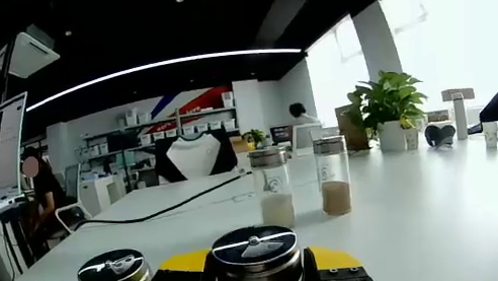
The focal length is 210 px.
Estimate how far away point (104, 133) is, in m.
4.212
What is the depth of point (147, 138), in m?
4.606
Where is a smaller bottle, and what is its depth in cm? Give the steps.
Pixel: (269, 165)
Endpoints: (256, 192), (290, 185)
Apparent span = √((290 − 256)² + (192 − 185)²) = 35 px
Actual span ≈ 5.1 cm
Depth = focal length × actual span / apparent span = 210 × 5.1 / 35 = 30.6 cm
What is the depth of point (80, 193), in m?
2.237
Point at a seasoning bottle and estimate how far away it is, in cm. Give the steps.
Pixel: (330, 150)
Endpoints: (317, 178), (349, 173)
Apparent span = √((349 − 317)² + (178 − 173)²) = 32 px
Actual span ≈ 5.0 cm
Depth = focal length × actual span / apparent span = 210 × 5.0 / 32 = 32.8 cm
